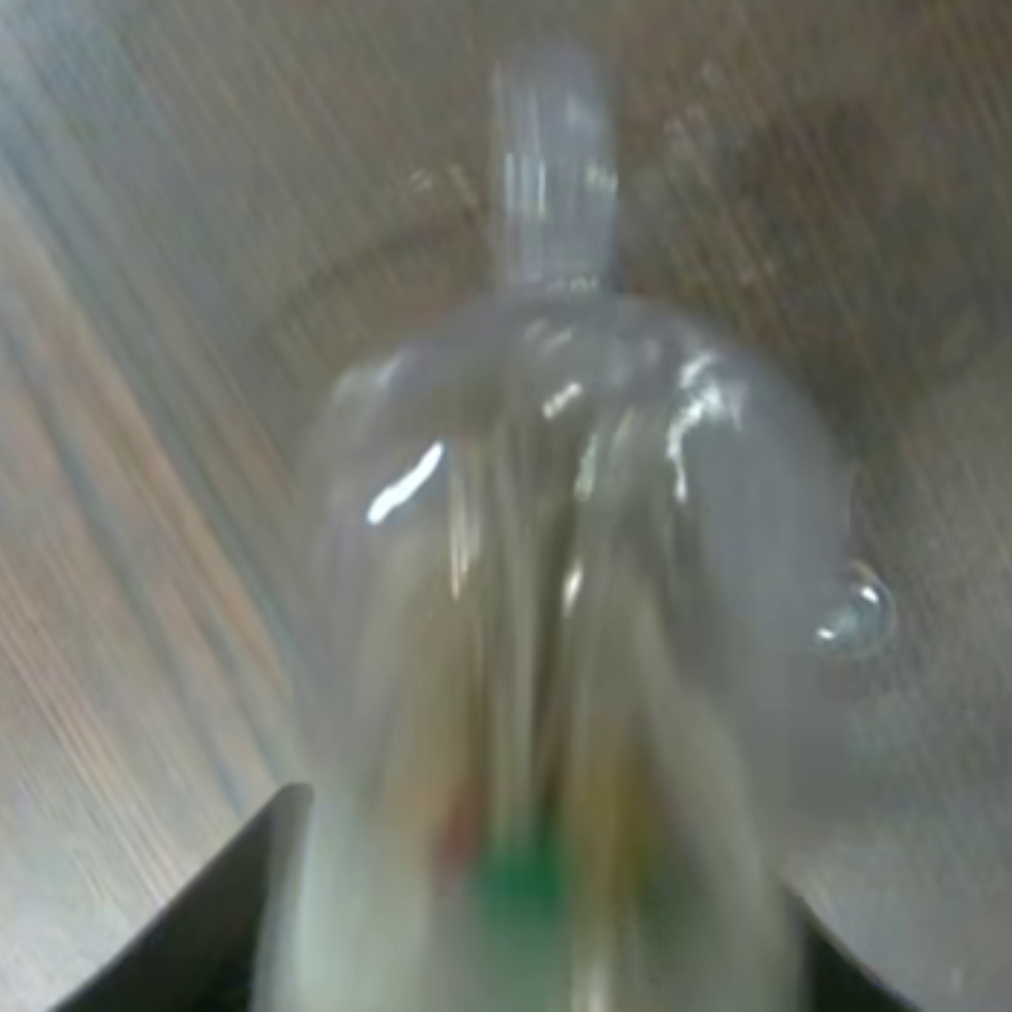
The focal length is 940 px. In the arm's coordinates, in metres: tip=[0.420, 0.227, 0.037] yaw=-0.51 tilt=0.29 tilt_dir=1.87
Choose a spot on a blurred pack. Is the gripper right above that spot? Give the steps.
Blurred pack: pixel (552, 607)
Spot straight below the gripper: (530, 669)
Error right in the picture ≈ 0.004 m
Error up in the picture ≈ 0.010 m
Picture right, in the arm's axes = (cos(yaw), sin(yaw)) = (cos(-0.51), sin(-0.51)) = (0.873, -0.488)
Picture up, in the arm's axes = (-sin(yaw), cos(yaw)) = (0.488, 0.873)
Move = error right × picture right + error up × picture up = 0.004 × (0.873, -0.488) + 0.010 × (0.488, 0.873) = (0.008, 0.007) m
New position = tip + move = (0.420, 0.227) + (0.008, 0.007) = (0.428, 0.234) m
Length of the move = √(0.008² + 0.007²) = 0.011 m
Lined up (within 0.02 m)? 0.011 < 0.02, so yes
